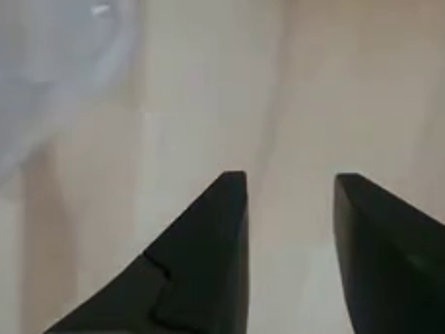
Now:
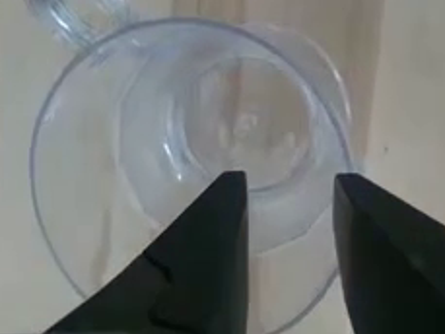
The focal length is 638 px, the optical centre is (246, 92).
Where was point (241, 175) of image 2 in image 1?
on the gripper
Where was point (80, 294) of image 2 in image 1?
out of view
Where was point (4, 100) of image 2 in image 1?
out of view
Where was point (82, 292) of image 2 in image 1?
out of view
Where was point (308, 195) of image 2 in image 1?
[91, 96]
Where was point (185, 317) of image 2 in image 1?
on the gripper
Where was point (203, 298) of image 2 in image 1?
on the gripper
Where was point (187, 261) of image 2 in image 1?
on the gripper
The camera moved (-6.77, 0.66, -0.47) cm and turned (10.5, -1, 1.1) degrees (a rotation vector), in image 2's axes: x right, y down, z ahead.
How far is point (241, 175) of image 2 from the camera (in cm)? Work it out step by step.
Same point in image 1: it moves with the camera, so can't triangulate
Estimated depth ≈ 10.4 cm
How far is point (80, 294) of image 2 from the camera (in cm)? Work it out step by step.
Same point in image 1: out of view, so can't triangulate
Estimated depth ≈ 23.9 cm
